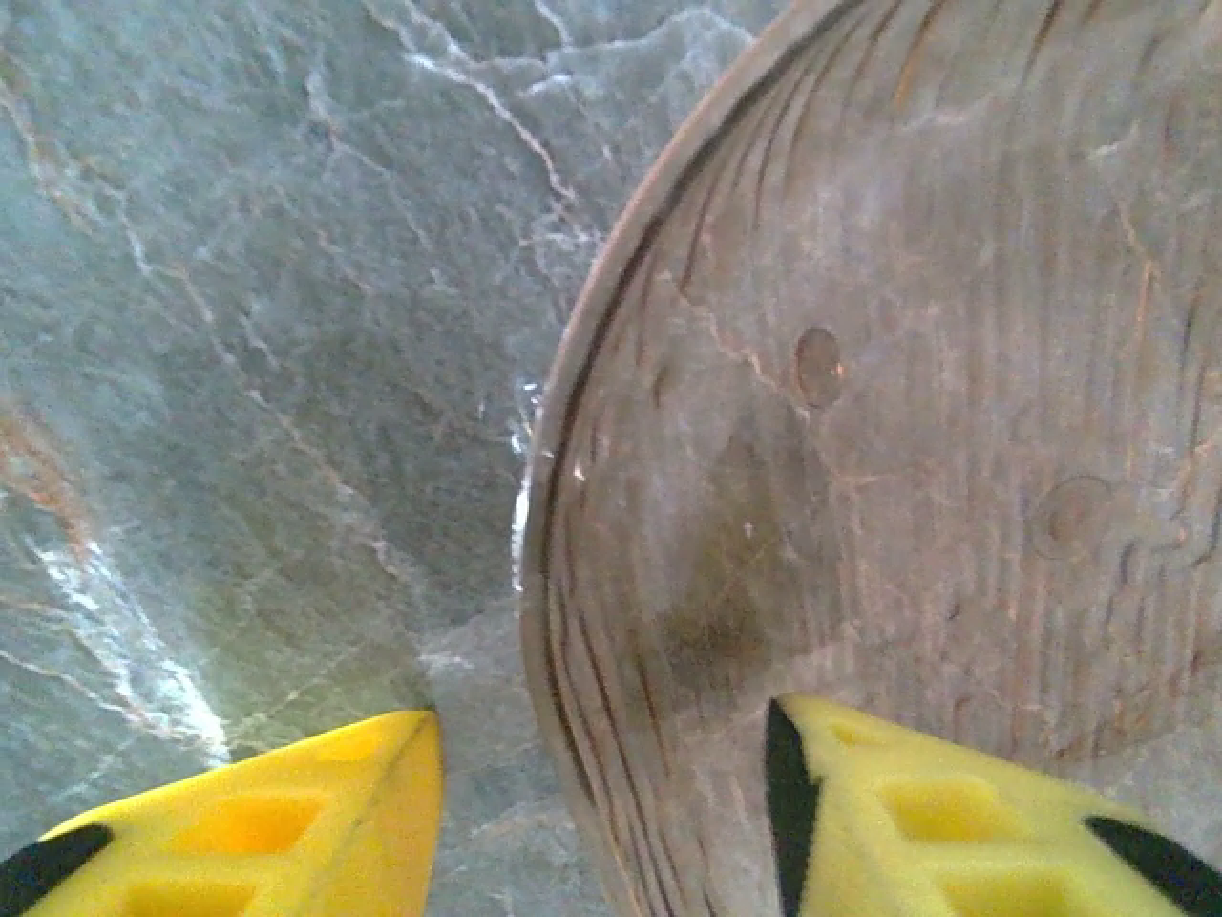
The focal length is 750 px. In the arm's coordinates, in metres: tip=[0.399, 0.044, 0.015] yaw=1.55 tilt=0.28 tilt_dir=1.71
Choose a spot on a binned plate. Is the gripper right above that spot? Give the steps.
Binned plate: pixel (881, 449)
Where the gripper would land: (604, 721)
Offset right in the picture ≈ 0.034 m
Offset up in the picture ≈ 0.034 m
Picture right, in the arm's axes = (cos(yaw), sin(yaw)) = (cos(1.55), sin(1.55)) = (0.021, 1.000)
Picture up, in the arm's axes = (-sin(yaw), cos(yaw)) = (-1.000, 0.021)
Move = offset right · picture right + offset up · picture up = 0.034 · (0.021, 1.000) + 0.034 · (-1.000, 0.021) = (-0.033, 0.035) m
Target = tip + move = (0.399, 0.044) + (-0.033, 0.035) = (0.366, 0.079) m
Length of the move = √((-0.033)² + 0.035²) = 0.048 m
Lined up (within 0.02 m)? 0.048 ≥ 0.02, so no
